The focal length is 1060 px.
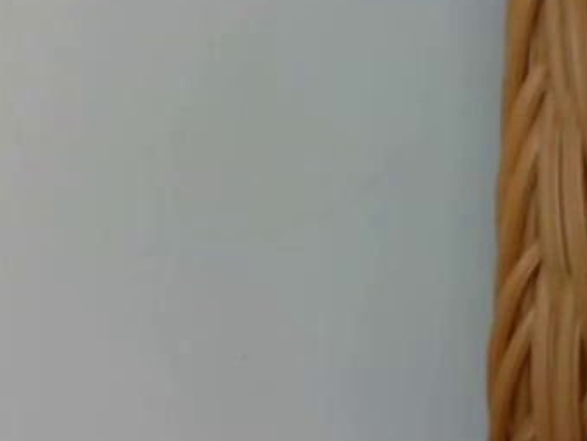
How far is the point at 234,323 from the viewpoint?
25.9 centimetres

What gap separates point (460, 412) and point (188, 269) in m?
0.091

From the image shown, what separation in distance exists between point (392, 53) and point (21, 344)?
122mm

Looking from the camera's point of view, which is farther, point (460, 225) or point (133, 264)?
point (460, 225)

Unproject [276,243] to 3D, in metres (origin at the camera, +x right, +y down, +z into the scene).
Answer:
(-0.004, 0.006, 0.265)

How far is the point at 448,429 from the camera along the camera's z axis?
29.1 cm

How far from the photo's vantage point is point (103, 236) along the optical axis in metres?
0.243

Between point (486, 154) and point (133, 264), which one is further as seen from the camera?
point (486, 154)

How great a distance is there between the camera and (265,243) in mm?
264

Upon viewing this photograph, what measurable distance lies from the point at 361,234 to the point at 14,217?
90 millimetres

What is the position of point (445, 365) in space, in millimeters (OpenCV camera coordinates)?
(41, 39, 291)

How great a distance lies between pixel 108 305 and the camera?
244mm

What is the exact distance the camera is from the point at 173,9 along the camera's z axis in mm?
253

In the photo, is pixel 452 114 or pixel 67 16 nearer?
pixel 67 16

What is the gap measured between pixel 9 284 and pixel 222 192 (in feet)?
0.182

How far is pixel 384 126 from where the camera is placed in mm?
281

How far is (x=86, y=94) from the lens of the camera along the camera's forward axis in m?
0.242

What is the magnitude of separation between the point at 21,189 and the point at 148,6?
52 mm

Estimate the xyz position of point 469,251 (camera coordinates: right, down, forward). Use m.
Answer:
(0.049, 0.009, 0.295)

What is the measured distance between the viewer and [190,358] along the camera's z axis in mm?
254

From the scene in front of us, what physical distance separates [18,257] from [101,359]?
0.030m
